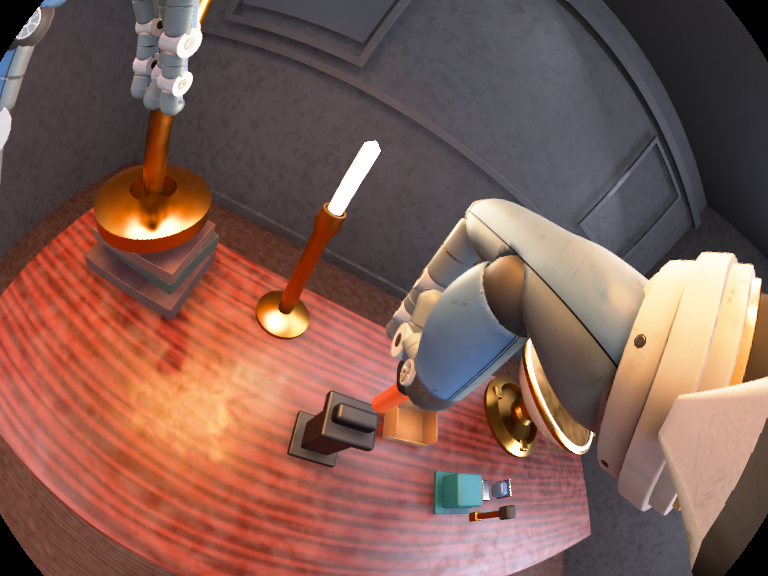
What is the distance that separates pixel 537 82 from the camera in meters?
1.12

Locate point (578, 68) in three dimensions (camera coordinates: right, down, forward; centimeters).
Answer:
(123.7, -139.6, 96.9)

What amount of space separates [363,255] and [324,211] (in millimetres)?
1684

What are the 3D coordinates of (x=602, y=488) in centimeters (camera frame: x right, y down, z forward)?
(192.5, 176.6, 131.6)

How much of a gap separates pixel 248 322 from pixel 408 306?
484 millimetres

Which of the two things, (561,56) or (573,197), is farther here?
(573,197)

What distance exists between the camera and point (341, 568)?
0.31 metres

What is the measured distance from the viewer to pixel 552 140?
1.34 meters

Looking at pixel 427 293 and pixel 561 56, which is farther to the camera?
pixel 561 56

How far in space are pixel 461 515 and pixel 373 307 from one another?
5.279ft

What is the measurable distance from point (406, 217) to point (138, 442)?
186.5 centimetres

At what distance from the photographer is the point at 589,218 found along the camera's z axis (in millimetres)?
1557

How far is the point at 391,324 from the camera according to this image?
259mm

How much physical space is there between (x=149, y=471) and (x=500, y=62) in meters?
2.15

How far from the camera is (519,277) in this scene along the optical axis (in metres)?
0.10

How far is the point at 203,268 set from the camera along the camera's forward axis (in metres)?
0.55

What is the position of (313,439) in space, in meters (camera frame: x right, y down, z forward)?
(-0.120, 0.257, 0.395)

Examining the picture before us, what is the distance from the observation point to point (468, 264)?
201mm

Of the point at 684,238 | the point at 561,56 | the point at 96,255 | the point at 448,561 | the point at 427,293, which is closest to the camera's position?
the point at 427,293

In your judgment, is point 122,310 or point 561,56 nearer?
point 122,310

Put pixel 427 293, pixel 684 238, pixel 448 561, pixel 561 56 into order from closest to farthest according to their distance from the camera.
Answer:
pixel 427 293, pixel 448 561, pixel 561 56, pixel 684 238

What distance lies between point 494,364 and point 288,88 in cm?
187.6

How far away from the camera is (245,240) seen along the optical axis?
5.665 feet
